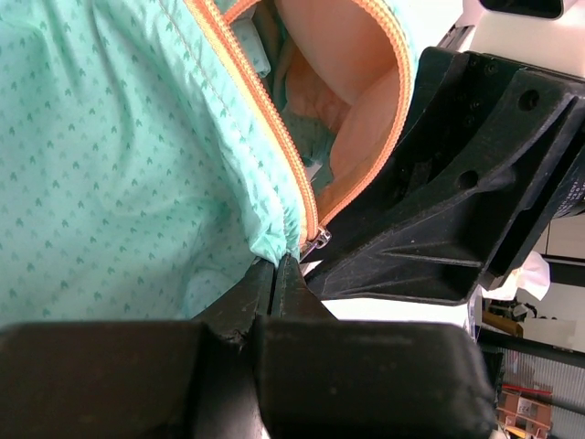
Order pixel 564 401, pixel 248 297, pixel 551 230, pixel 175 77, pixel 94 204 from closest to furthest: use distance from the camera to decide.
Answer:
pixel 248 297 → pixel 175 77 → pixel 94 204 → pixel 551 230 → pixel 564 401

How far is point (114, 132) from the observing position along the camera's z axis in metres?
0.141

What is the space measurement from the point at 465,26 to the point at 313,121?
535 mm

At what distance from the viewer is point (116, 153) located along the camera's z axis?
0.468 feet

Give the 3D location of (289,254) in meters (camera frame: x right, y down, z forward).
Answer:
(-0.001, 0.012, 0.141)

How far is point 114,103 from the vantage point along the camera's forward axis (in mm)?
139

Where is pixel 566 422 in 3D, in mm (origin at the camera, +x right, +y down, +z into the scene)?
(3051, 2218, 3972)

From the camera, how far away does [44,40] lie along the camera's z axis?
128mm

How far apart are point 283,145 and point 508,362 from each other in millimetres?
5374

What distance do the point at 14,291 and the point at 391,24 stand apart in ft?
0.510

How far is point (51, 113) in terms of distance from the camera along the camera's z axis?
0.134 m

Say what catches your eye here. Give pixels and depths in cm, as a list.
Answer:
- jacket [110, 165]: 14.3 cm
- orange zipper [260, 110]: 12.0 cm

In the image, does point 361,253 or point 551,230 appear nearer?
point 361,253

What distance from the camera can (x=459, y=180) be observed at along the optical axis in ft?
0.469

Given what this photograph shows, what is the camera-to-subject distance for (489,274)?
6.78 inches

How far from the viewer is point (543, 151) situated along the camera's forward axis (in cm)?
13.5

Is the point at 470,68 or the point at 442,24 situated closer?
the point at 470,68

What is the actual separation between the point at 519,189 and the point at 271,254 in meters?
0.104
